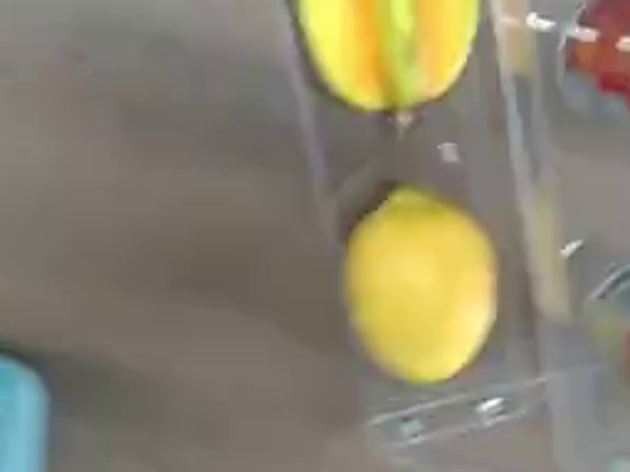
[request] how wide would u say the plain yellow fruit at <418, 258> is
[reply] About 2.5 inches.
